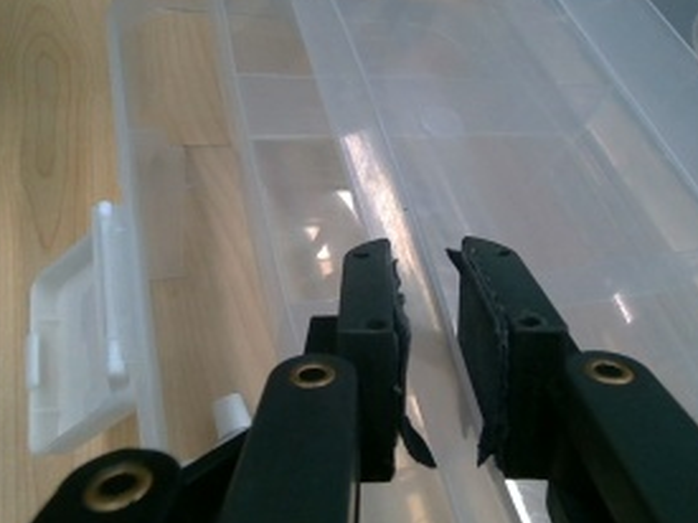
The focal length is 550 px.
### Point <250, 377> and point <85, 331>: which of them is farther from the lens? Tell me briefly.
Looks like point <250, 377>.

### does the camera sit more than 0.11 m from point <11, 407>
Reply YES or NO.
YES

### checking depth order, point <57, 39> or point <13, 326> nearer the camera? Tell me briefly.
That would be point <13, 326>.

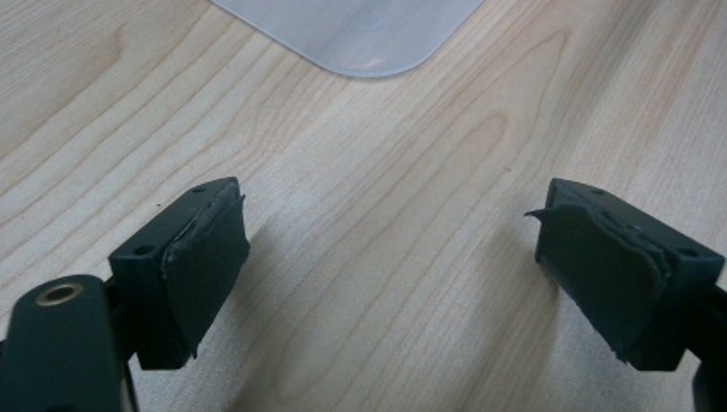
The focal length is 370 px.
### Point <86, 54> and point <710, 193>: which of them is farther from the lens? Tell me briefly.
Looks like point <86, 54>.

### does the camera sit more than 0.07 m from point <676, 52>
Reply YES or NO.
YES

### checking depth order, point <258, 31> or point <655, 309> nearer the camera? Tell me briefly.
That would be point <655, 309>.

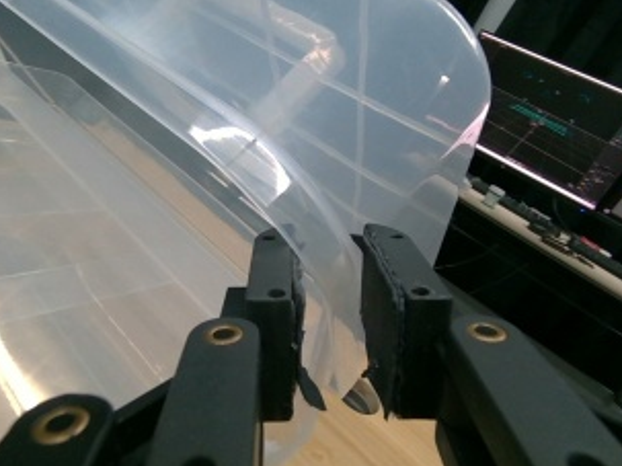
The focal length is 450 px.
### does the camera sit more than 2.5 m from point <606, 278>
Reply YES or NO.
NO

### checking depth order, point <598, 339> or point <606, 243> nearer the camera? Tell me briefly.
That would be point <606, 243>.

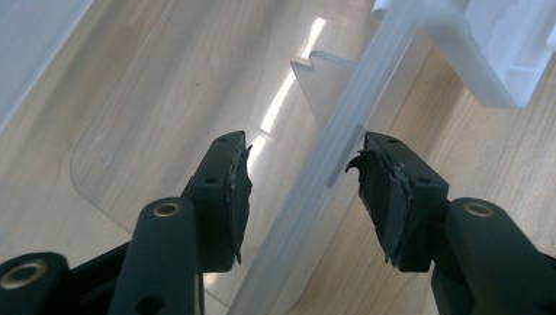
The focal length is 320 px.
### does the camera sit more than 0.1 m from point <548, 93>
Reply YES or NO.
YES

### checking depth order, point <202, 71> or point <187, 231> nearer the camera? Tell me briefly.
That would be point <187, 231>.

